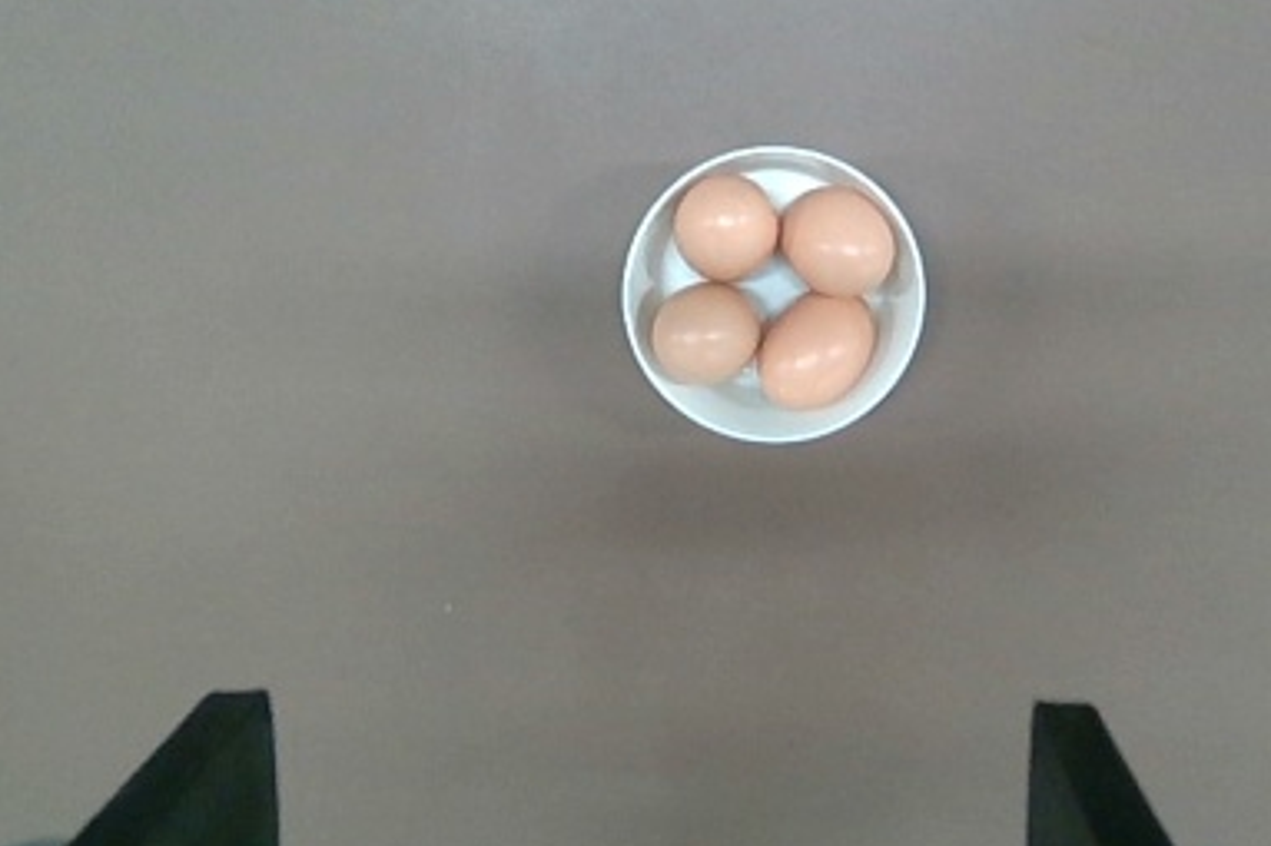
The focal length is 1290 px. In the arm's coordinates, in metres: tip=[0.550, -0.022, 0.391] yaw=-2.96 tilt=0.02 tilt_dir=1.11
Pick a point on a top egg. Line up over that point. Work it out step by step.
Top egg: at (721, 220)
Where the gripper would land: (722, 295)
Offset right in the image ~ 0.001 m
Offset up in the image ~ 0.031 m
Image right, in the arm's axes = (cos(yaw), sin(yaw)) = (cos(-2.96), sin(-2.96)) = (-0.984, -0.181)
Image up, in the arm's axes = (-sin(yaw), cos(yaw)) = (0.181, -0.984)
Move = offset right * image right + offset up * image up = 0.001 * (-0.984, -0.181) + 0.031 * (0.181, -0.984) = (0.005, -0.031) m
Target = tip + move = (0.550, -0.022) + (0.005, -0.031) = (0.555, -0.053) m
Length of the move = sqrt(0.005**2 + (-0.031)**2) = 0.031 m
Lined up already (within 0.02 m)? 0.031 >= 0.02, so no
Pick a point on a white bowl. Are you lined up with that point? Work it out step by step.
White bowl: at (728, 406)
Where the gripper would land: (722, 295)
Offset right in the image ~ 0.002 m
Offset up in the image ~ -0.047 m
Image right, in the arm's axes = (cos(yaw), sin(yaw)) = (cos(-2.96), sin(-2.96)) = (-0.984, -0.181)
Image up, in the arm's axes = (-sin(yaw), cos(yaw)) = (0.181, -0.984)
Move = offset right * image right + offset up * image up = 0.002 * (-0.984, -0.181) + (-0.047) * (0.181, -0.984) = (-0.010, 0.046) m
Target = tip + move = (0.550, -0.022) + (-0.010, 0.046) = (0.540, 0.024) m
Length of the move = sqrt((-0.010)**2 + 0.046**2) = 0.047 m
Lined up (within 0.02 m)? 0.047 >= 0.02, so no
